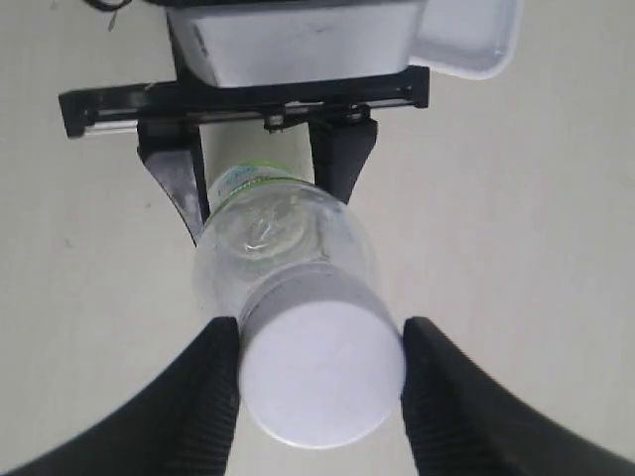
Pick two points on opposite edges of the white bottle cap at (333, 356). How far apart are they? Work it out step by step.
Real span ≈ 3.5 cm
Edge pixels: (241, 356), (403, 356)
Span in pixels = 403 - 241 = 162 px
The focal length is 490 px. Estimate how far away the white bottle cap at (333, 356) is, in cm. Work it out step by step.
Depth = focal length · real span / span in pixels = 490 · 3.5 / 162 = 10.6 cm
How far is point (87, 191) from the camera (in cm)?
31.0
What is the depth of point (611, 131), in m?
0.41
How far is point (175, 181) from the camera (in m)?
0.22
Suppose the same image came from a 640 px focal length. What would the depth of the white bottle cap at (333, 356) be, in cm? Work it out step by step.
Depth = focal length · real span / span in pixels = 640 · 3.5 / 162 = 13.8 cm
